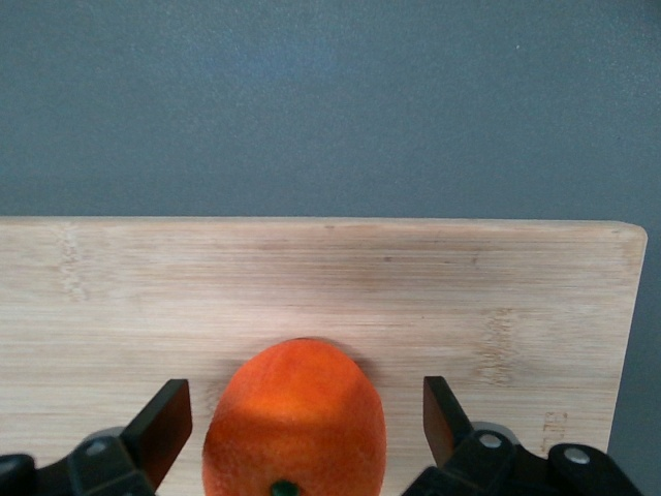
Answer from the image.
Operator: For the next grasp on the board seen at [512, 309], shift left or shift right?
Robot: Right
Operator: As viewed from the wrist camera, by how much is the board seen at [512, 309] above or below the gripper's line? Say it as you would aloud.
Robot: Up: four centimetres
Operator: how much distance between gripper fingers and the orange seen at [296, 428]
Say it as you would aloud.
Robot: Four centimetres
